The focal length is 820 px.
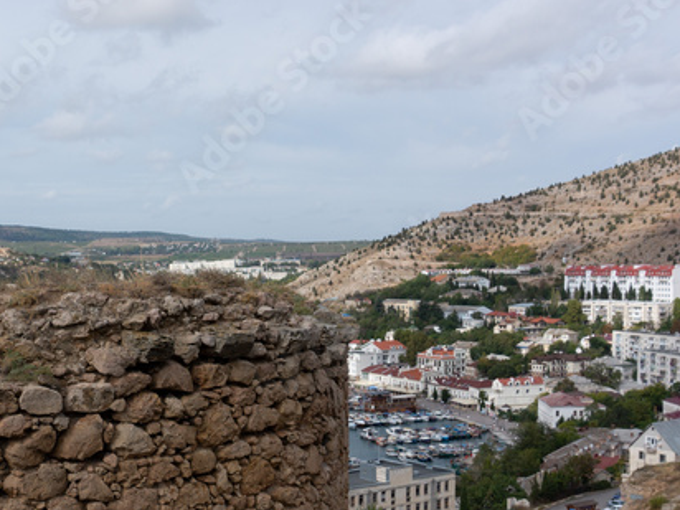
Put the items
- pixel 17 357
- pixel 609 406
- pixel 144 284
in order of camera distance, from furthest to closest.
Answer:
pixel 609 406 > pixel 144 284 > pixel 17 357

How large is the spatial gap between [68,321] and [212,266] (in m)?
1.82

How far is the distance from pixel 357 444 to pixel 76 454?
53.9 m

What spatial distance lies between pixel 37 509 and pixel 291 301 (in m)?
2.65

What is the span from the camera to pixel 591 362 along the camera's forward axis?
84.8 metres

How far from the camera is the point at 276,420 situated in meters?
5.72

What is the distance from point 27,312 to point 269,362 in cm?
173

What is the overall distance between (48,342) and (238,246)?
6953cm

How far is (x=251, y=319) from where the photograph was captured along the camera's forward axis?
5.77 m

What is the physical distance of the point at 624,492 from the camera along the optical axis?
115 ft

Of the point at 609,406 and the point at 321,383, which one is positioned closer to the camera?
the point at 321,383

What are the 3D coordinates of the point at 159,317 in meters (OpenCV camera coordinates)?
(-1.22, 0.42, 5.44)

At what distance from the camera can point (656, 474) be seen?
3537cm

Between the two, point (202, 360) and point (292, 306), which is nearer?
point (202, 360)

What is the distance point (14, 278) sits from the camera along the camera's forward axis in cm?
598

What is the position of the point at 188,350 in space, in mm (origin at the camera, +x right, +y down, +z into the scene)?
(-996, 630, 5304)

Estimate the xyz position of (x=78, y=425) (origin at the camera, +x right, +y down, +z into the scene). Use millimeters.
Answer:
(-1623, 1056, 4839)

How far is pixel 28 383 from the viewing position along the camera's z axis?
477cm

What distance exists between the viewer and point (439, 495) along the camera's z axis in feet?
158

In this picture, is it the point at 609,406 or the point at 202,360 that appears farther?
the point at 609,406

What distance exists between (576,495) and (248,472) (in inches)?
1764

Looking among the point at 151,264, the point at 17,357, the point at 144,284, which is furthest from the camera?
the point at 151,264

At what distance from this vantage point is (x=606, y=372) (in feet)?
267
